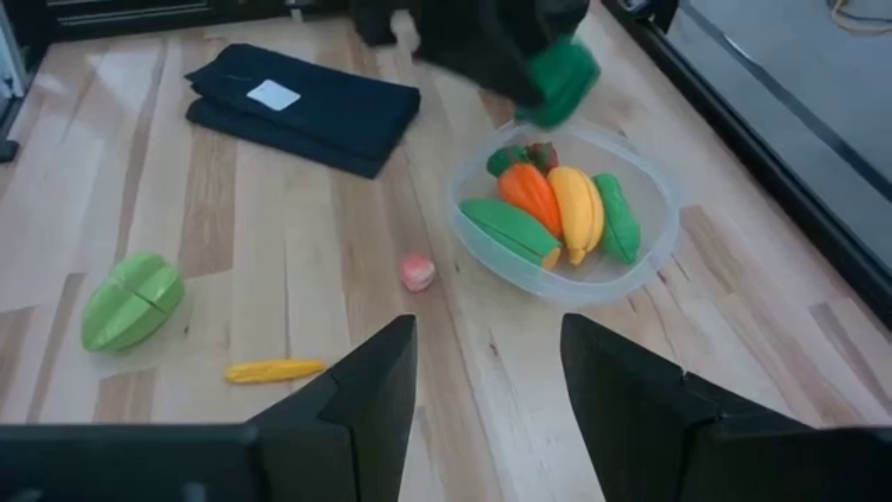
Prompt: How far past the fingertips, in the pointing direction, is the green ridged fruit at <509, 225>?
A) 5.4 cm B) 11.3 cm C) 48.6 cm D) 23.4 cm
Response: D) 23.4 cm

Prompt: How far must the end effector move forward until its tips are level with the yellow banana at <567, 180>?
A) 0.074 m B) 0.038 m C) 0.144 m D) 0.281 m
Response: D) 0.281 m

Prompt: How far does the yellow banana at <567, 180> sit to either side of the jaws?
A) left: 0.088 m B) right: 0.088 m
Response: B) right: 0.088 m

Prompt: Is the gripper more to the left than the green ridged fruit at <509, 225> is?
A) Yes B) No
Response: A) Yes

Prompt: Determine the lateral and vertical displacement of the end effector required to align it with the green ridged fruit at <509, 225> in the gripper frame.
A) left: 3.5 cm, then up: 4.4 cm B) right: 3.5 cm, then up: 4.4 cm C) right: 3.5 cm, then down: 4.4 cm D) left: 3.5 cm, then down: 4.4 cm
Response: C) right: 3.5 cm, then down: 4.4 cm

